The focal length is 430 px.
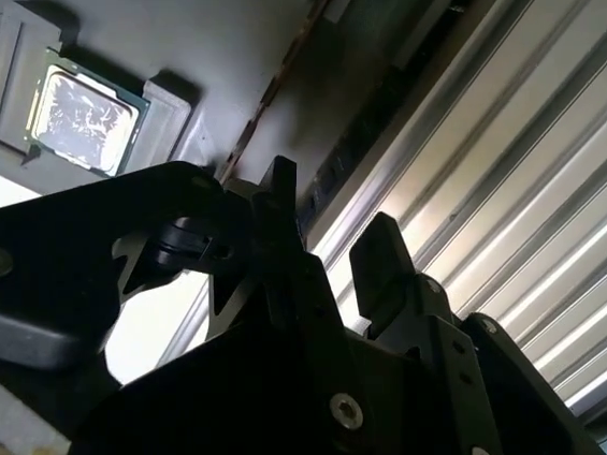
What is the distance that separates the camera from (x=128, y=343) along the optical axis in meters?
0.233

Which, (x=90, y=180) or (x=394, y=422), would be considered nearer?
(x=394, y=422)

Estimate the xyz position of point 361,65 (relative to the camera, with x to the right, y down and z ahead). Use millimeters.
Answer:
(21, -58, 151)

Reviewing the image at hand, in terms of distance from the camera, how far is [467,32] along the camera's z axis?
12.8cm

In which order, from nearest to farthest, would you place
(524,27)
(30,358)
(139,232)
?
(30,358) → (139,232) → (524,27)

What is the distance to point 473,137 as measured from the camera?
173mm

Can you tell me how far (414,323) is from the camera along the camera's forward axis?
10.2cm

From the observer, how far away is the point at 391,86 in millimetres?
147

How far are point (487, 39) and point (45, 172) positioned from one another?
18.0cm

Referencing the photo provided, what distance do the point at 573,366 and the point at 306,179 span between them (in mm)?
191

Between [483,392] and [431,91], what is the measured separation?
12.1 cm

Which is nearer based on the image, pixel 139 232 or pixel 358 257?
pixel 139 232

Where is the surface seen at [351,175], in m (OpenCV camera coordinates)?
(0.018, -0.019, 0.154)

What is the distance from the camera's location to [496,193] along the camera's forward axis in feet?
0.608

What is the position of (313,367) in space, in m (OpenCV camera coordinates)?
(0.002, 0.022, 0.068)

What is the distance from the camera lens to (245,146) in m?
0.165

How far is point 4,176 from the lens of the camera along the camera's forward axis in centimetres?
17.7

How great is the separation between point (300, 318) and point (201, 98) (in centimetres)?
11.0

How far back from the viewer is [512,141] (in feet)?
0.568

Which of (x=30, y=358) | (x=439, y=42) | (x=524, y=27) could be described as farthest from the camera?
(x=524, y=27)

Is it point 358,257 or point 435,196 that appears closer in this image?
point 358,257

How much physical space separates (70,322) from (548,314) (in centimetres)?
22.7

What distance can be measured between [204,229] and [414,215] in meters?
0.119
